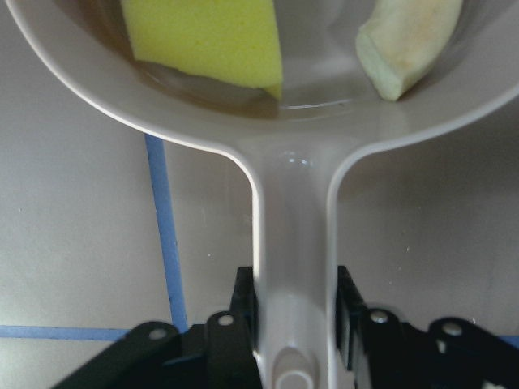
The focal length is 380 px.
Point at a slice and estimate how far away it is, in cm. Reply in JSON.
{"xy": [405, 40], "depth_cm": 16.0}
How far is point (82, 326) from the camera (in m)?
0.251
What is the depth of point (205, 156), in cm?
20.8
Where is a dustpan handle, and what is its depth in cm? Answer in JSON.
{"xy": [292, 243], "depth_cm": 14.0}
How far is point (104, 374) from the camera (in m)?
0.086
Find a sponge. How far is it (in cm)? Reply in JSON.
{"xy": [211, 40], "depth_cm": 16.6}
